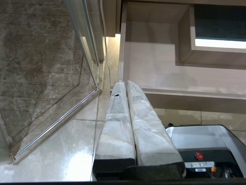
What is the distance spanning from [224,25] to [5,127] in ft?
3.75

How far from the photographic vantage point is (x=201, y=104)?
575 millimetres

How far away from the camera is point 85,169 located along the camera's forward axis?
74.3 cm

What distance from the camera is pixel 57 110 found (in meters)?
0.79

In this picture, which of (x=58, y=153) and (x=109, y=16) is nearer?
(x=109, y=16)

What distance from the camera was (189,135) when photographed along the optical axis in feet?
2.15

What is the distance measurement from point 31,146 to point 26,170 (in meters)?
0.11

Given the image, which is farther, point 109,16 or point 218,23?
point 218,23

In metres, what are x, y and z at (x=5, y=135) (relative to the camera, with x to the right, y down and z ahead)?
(-0.546, 0.200, 0.728)

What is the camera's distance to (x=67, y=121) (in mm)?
792

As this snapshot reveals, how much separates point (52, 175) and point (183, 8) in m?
0.87

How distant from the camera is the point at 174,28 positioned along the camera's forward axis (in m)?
0.72

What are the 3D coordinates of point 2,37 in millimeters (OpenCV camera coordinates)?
(-658, -303, 860)

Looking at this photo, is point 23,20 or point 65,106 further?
point 23,20

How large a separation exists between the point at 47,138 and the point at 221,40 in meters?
0.94

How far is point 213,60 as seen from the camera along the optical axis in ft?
2.20

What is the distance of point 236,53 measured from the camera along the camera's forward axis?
623mm
